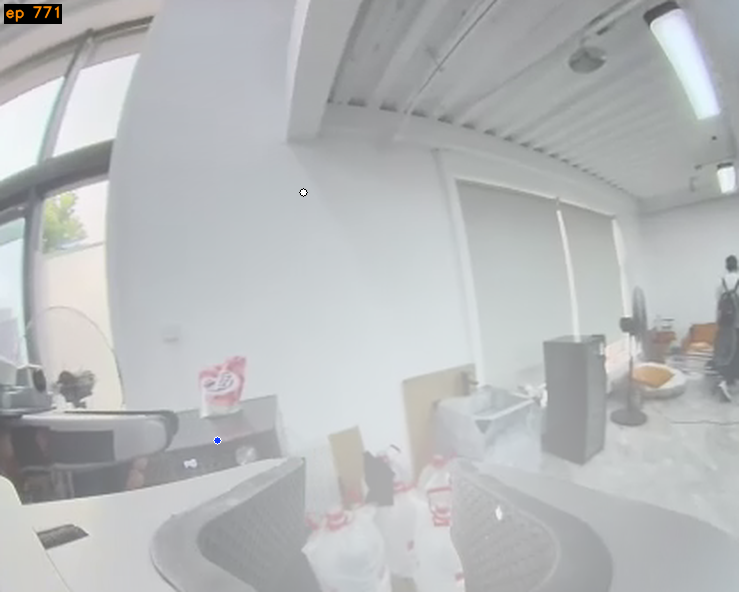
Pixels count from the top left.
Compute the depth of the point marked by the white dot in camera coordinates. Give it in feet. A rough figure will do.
5 ft.
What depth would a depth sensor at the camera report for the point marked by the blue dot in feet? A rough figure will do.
2 ft.
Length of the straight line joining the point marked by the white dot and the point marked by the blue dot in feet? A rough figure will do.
5 ft.
